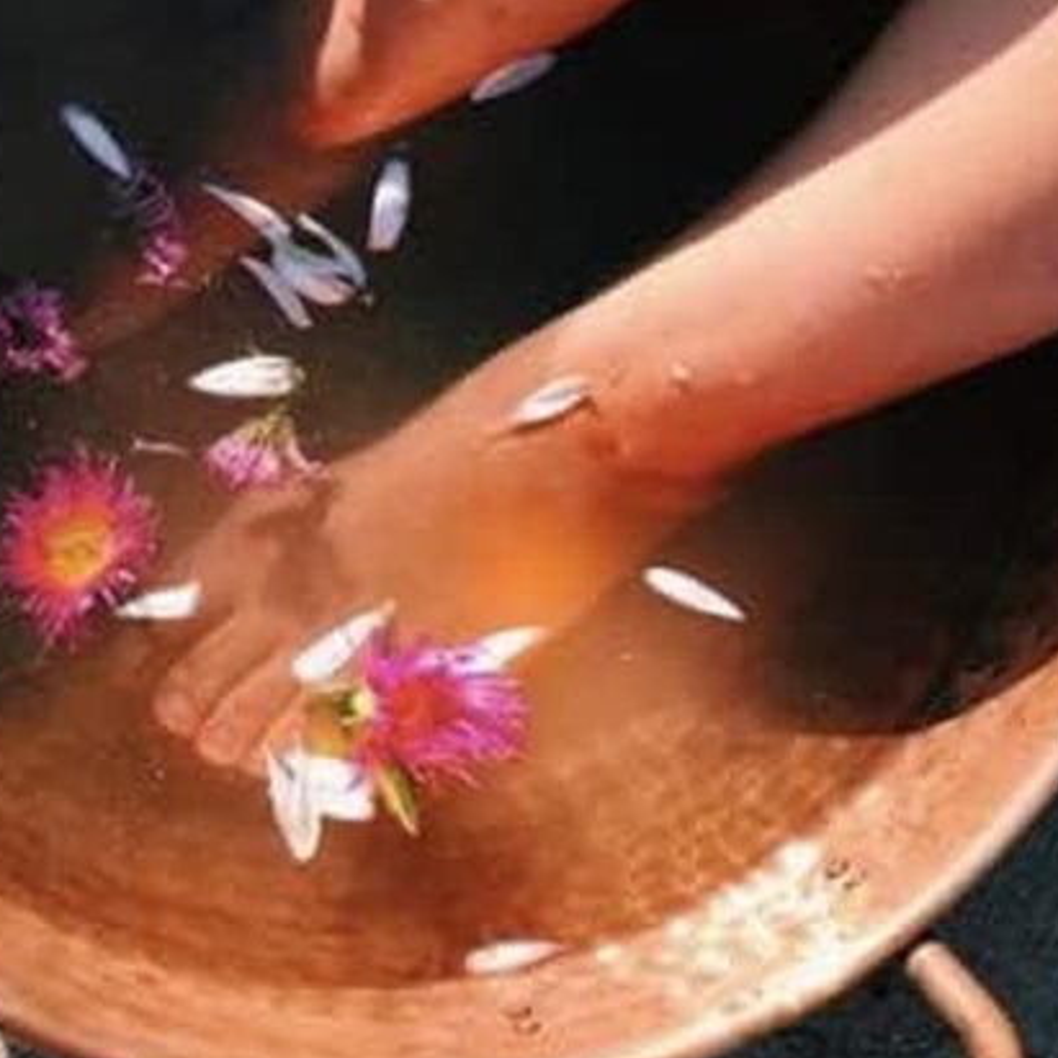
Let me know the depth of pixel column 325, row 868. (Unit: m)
Approximately 1.44 metres.
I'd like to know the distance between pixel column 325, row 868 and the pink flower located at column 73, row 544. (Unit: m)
Approximately 0.13 metres.
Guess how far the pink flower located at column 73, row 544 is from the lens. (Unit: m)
Approximately 1.46 metres.
